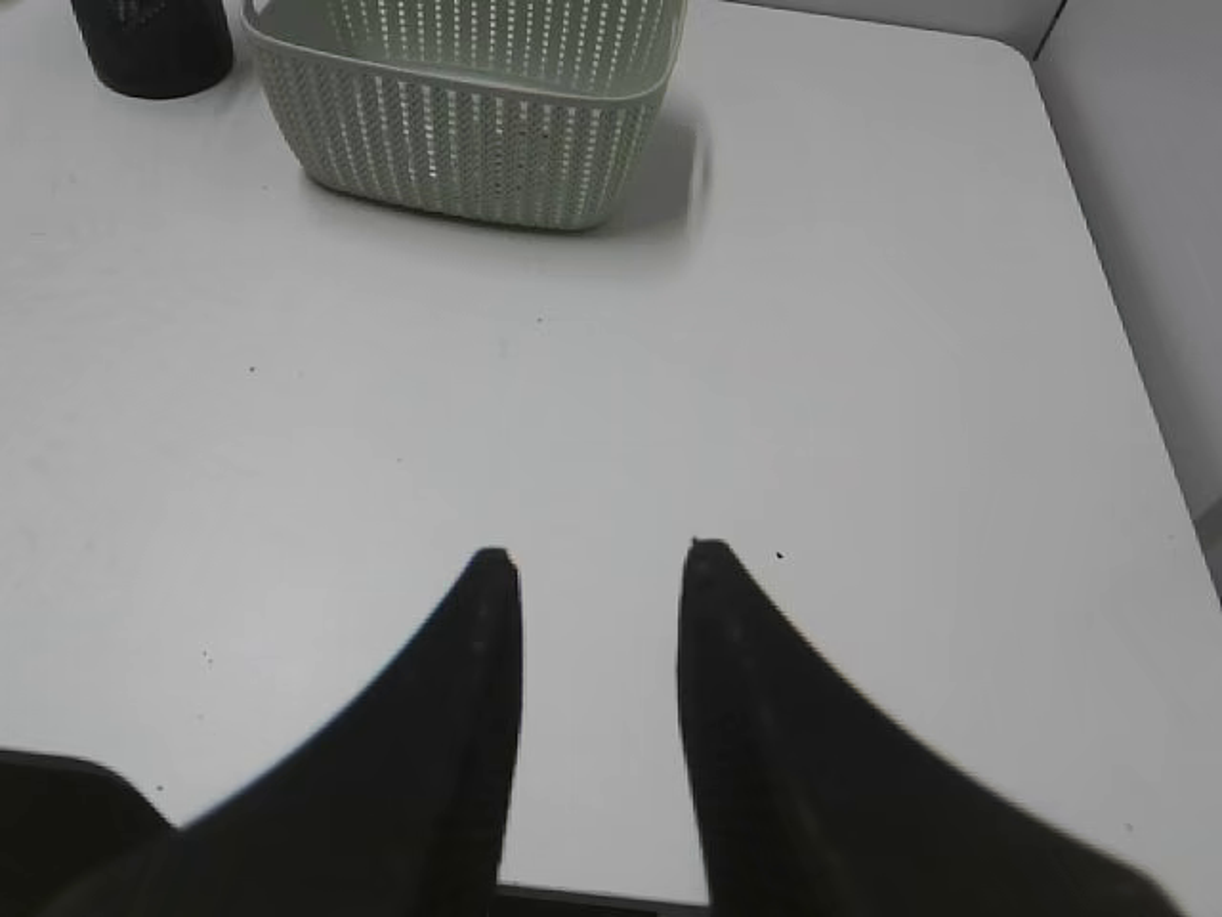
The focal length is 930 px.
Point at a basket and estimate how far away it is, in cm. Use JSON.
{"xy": [468, 125], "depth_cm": 42.9}
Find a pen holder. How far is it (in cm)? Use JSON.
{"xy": [155, 46], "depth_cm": 52.0}
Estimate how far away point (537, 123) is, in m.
0.427
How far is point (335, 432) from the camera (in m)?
0.404
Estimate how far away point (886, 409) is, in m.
0.444
